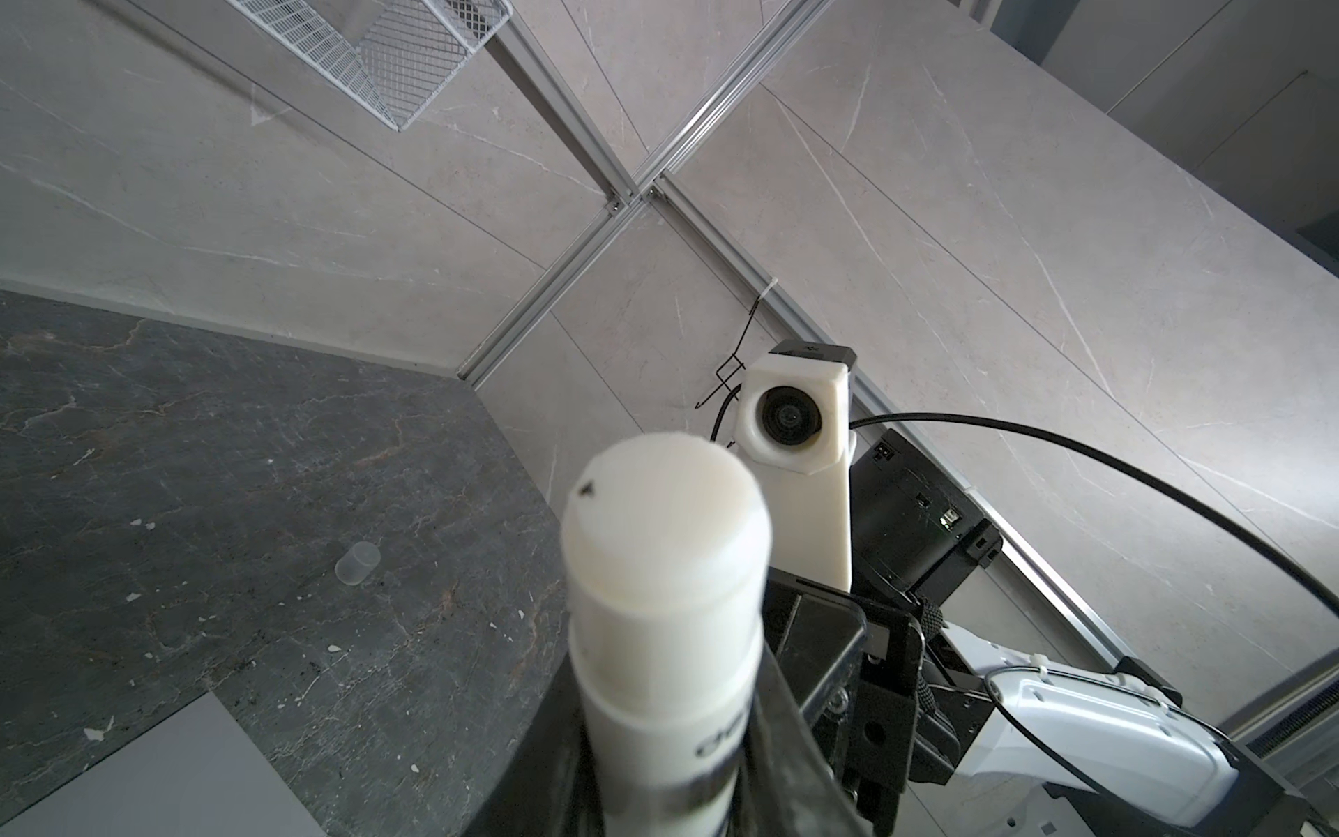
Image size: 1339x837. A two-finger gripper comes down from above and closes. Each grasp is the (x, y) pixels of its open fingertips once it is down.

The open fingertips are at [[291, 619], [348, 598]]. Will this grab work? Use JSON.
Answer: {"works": false, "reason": "misses"}

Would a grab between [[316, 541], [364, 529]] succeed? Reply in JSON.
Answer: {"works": false, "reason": "misses"}

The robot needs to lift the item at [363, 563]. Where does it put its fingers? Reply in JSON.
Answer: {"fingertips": [[336, 548], [378, 580]]}

